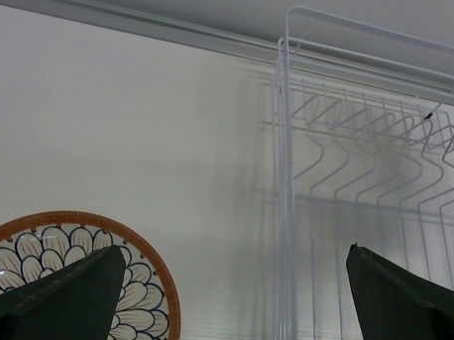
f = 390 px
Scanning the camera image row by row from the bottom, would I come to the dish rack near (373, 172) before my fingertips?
No

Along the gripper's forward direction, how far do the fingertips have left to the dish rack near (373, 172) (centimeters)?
About 28.6 centimeters

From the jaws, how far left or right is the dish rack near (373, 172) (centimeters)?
Right 17.3 centimeters

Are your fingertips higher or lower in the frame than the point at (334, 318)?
Higher

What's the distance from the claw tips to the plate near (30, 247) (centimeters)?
About 28.0 centimeters

